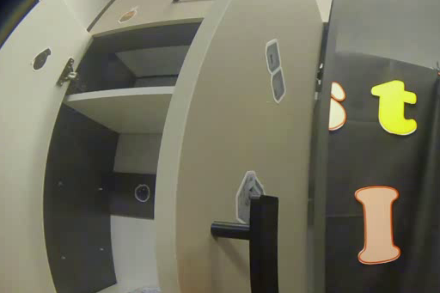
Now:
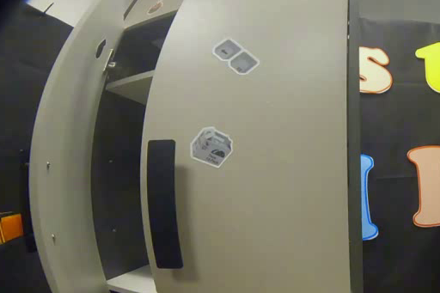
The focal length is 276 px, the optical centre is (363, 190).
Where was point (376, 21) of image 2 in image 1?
[338, 53]
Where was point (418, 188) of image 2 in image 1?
[363, 227]
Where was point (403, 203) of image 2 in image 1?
[349, 241]
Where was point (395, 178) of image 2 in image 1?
[342, 217]
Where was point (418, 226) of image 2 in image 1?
[362, 263]
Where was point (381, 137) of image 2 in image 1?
[329, 174]
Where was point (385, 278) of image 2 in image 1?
out of view
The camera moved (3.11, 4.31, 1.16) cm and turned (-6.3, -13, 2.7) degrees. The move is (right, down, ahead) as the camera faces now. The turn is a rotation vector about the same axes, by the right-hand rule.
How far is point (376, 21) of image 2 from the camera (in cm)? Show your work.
Same point in image 1: (338, 53)
Lens distortion: too large to triangulate
Depth by eye ≈ 92.4 cm
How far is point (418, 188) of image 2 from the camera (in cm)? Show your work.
Same point in image 1: (363, 227)
Lens distortion: too large to triangulate
Depth by eye ≈ 95.4 cm
